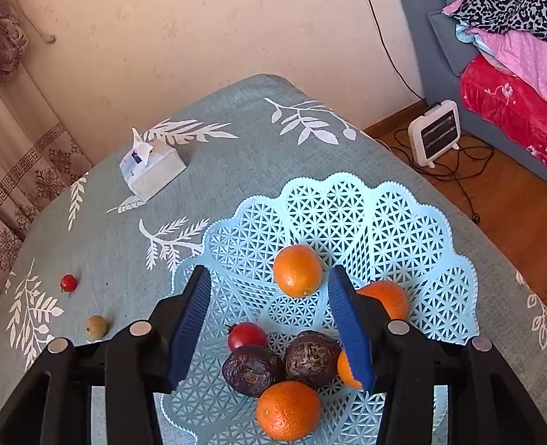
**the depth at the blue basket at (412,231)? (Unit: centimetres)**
around 18.0 centimetres

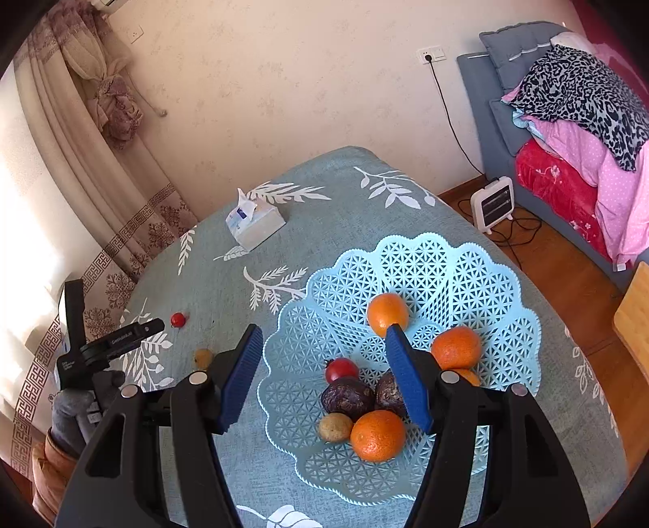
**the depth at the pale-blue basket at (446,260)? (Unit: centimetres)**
around 19.8 centimetres

